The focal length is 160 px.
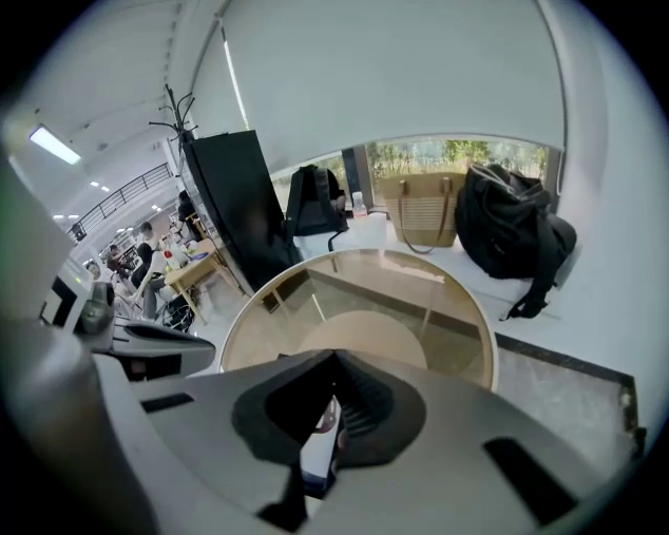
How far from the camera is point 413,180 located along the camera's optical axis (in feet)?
1.56

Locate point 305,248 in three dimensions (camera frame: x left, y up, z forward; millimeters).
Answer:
(187, 122, 1016)

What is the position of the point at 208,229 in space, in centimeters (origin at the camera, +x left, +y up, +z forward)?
(76.2, 23.0, 81.2)

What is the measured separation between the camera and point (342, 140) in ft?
2.11

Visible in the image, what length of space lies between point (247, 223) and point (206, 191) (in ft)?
0.85

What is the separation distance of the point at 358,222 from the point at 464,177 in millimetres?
467

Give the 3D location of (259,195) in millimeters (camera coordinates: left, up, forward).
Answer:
(417, 396, 796)

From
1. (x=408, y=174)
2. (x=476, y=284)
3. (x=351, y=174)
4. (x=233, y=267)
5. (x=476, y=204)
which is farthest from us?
(x=233, y=267)

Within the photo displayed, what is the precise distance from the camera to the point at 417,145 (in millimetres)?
742

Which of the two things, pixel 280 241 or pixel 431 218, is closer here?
pixel 431 218

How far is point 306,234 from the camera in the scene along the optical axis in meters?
0.91

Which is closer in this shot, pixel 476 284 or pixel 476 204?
pixel 476 204

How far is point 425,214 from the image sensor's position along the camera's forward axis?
51.0 cm

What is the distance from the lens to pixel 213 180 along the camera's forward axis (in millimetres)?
588

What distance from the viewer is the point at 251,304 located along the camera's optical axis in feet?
1.44

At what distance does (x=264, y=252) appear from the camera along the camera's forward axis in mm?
899

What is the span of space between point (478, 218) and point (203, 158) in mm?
1050

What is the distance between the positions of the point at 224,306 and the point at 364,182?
1.46 m

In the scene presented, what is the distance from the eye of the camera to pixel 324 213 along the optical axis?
0.81 meters

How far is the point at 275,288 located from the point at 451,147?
3.666 ft

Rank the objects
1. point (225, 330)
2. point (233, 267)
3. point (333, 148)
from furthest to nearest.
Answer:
point (225, 330) → point (233, 267) → point (333, 148)

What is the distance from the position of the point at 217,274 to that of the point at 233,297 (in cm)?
63.4

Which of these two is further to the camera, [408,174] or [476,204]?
[408,174]
